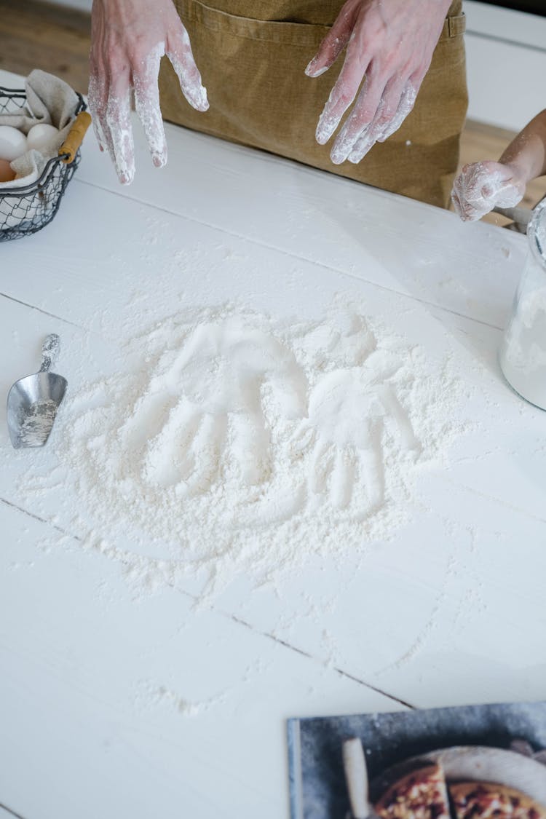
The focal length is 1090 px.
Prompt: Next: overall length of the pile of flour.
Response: 38.2 centimetres end to end.

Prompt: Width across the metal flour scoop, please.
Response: About 5.2 centimetres across.

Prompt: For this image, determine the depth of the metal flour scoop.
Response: The metal flour scoop sits about 109.2 centimetres away.

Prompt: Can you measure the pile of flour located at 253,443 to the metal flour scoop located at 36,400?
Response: That's roughly 22.5 centimetres.

